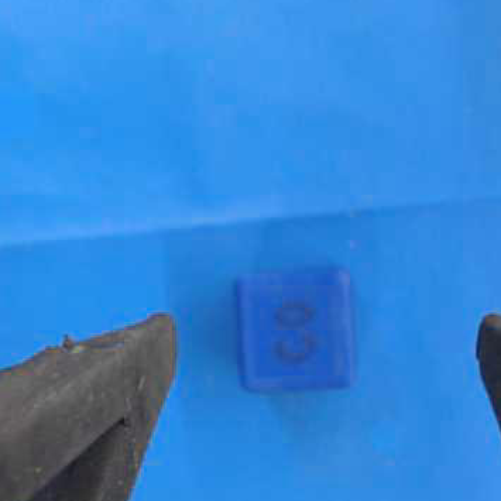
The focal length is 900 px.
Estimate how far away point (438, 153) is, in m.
0.344
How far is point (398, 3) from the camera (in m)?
0.343
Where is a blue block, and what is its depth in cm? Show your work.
Position in the image: (297, 336)
Endpoints: (292, 273), (299, 388)
Apparent span = √((299 - 292)² + (388 - 273)²) = 115 px
Real span ≈ 4.0 cm
Distance from the camera = focal length · real span / apparent span = 900 · 4.0 / 115 = 31.3 cm
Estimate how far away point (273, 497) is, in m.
0.347
